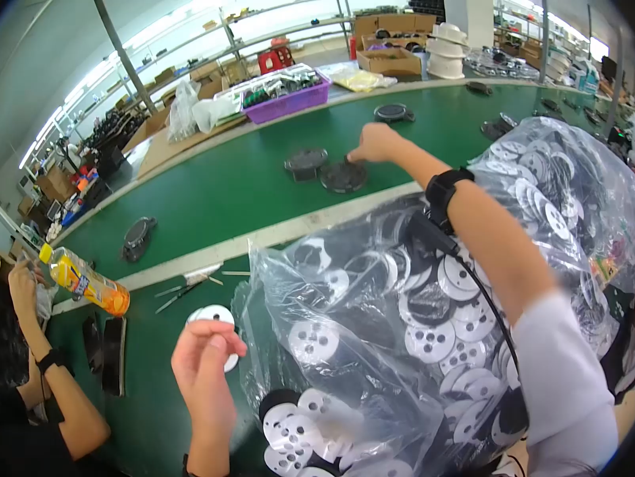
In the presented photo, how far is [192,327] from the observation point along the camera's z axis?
0.622 ft

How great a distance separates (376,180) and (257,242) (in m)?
0.269

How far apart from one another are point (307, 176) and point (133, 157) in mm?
950

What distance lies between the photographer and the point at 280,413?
227 millimetres

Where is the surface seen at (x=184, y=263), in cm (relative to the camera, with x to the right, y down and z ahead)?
(-24.1, 4.6, 39.8)

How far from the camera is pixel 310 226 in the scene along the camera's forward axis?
38.9 cm

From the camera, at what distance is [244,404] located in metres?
0.243

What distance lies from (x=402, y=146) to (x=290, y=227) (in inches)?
8.39

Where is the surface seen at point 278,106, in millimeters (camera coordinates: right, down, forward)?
(-106, -366, 601)

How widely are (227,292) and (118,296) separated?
242 millimetres

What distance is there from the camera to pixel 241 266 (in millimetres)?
372

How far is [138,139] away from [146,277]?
1.629 meters

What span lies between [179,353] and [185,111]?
0.839 meters

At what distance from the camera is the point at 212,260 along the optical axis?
1.276ft

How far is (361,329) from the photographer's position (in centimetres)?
23.7

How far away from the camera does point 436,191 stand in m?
0.244

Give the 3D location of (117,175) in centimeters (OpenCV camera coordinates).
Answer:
(-90.9, -28.4, 80.9)

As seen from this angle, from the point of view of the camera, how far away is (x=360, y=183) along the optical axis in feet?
1.437
